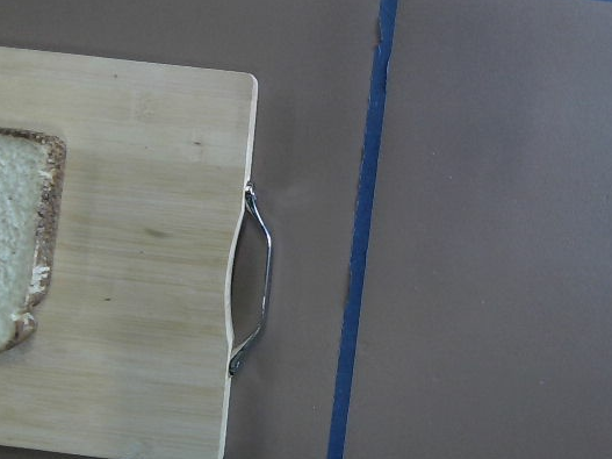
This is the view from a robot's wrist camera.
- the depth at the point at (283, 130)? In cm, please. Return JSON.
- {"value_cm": 33}
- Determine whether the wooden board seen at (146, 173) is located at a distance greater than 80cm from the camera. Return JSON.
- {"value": false}
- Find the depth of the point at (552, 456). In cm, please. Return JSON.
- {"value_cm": 34}
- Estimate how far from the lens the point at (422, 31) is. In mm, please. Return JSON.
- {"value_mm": 319}
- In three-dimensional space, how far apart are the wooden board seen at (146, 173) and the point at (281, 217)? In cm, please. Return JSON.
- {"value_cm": 8}
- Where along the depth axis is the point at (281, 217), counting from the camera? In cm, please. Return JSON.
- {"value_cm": 33}
